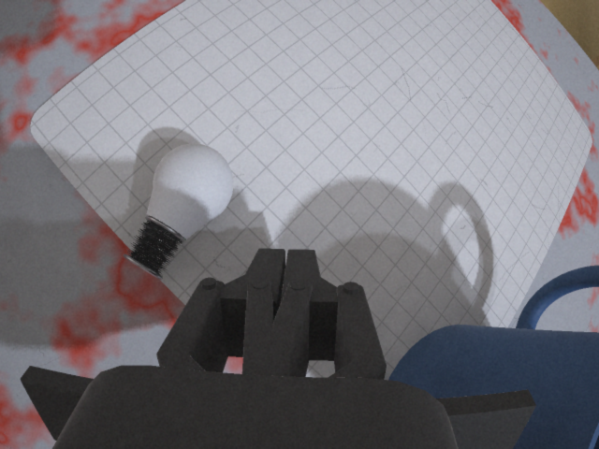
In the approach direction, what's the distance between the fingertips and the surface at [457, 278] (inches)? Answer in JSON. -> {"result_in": 1.6}
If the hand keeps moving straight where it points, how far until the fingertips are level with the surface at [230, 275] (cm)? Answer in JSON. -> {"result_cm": 0.9}
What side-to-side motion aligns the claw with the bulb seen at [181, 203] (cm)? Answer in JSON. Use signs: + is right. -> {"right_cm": -3.4}
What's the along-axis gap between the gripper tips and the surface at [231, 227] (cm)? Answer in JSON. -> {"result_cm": 2.0}
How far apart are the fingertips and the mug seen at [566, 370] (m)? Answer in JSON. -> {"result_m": 0.100}
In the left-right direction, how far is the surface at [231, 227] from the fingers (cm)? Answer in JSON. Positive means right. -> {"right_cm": -2.3}
